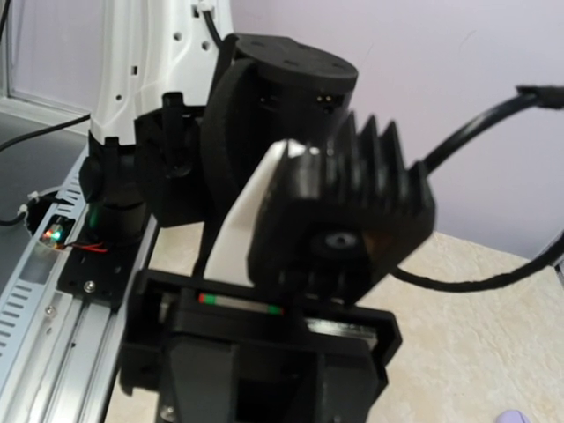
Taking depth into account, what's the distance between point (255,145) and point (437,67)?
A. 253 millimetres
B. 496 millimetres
B.
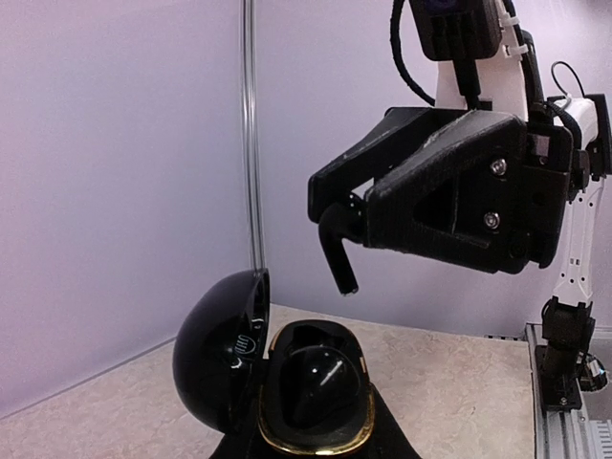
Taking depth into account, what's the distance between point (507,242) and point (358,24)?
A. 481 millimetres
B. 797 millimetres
B.
